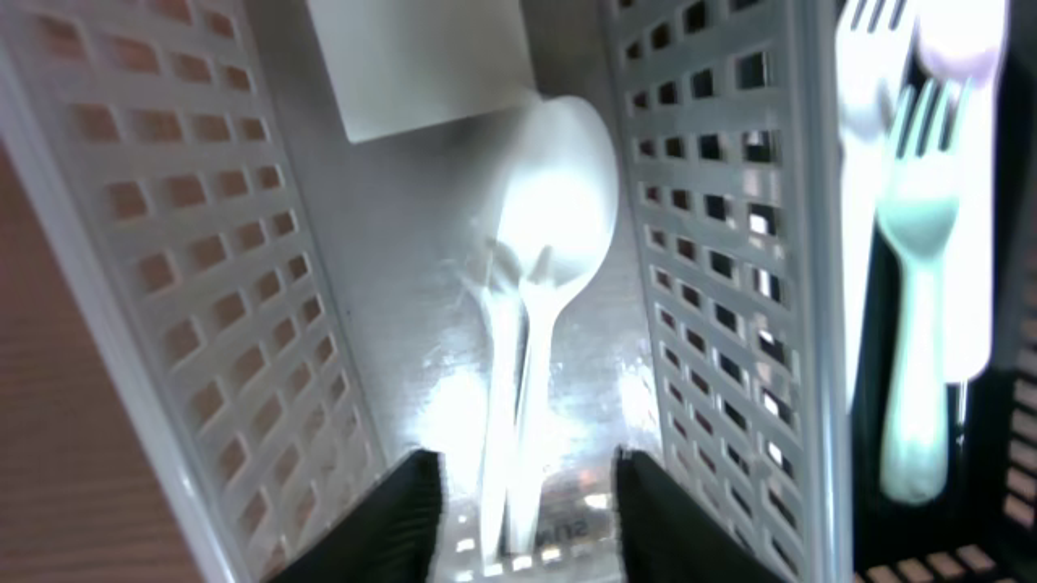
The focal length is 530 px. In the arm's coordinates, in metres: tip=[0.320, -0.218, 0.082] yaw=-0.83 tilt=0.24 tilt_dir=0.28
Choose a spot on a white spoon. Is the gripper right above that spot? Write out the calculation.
White spoon: pixel (563, 191)
Going straight down, the gripper lands at: (491, 327)
Offset right in the image ≈ 0.022 m
Offset up in the image ≈ 0.046 m
Image right, in the arm's axes = (cos(yaw), sin(yaw)) = (cos(-0.83), sin(-0.83)) = (0.675, -0.738)
Image up, in the arm's axes = (-sin(yaw), cos(yaw)) = (0.738, 0.675)
Move = offset right · image right + offset up · image up = 0.022 · (0.675, -0.738) + 0.046 · (0.738, 0.675) = (0.049, 0.015) m
Goal = tip + move = (0.320, -0.218) + (0.049, 0.015) = (0.369, -0.203) m
Distance to move = √(0.049² + 0.015²) = 0.051 m
Lined up (within 0.02 m)? 0.051 ≥ 0.02, so no
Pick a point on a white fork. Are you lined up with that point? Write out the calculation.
White fork: pixel (919, 201)
Going straight down, the gripper lands at: (491, 327)
Offset right in the image ≈ 0.140 m
Offset up in the image ≈ 0.044 m
Image right, in the arm's axes = (cos(yaw), sin(yaw)) = (cos(-0.83), sin(-0.83)) = (0.675, -0.738)
Image up, in the arm's axes = (-sin(yaw), cos(yaw)) = (0.738, 0.675)
Move = offset right · image right + offset up · image up = 0.140 · (0.675, -0.738) + 0.044 · (0.738, 0.675) = (0.127, -0.074) m
Goal = tip + move = (0.320, -0.218) + (0.127, -0.074) = (0.447, -0.292) m
Distance to move = √(0.127² + (-0.074)²) = 0.147 m
Lined up (within 0.02 m)? 0.147 ≥ 0.02, so no
